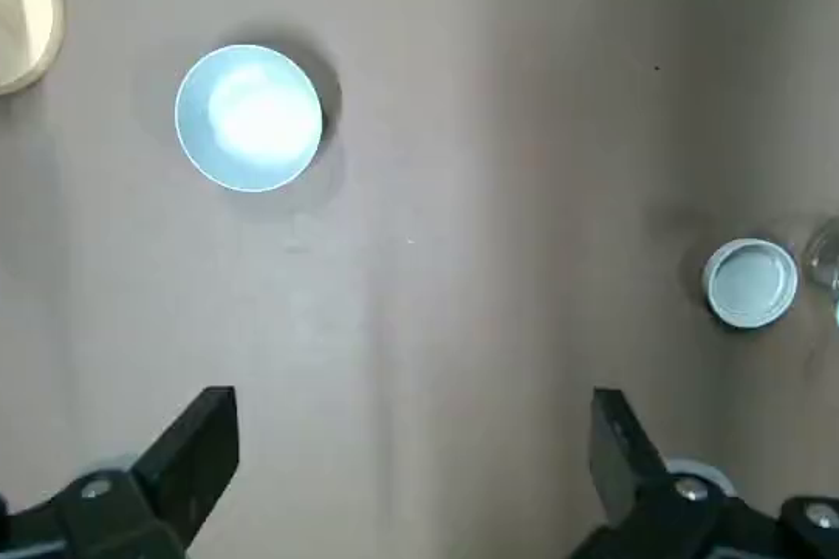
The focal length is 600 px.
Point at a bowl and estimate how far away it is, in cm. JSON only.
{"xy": [249, 116], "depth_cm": 52.4}
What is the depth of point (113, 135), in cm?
53.0
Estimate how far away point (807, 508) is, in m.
0.091
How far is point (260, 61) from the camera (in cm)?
50.6
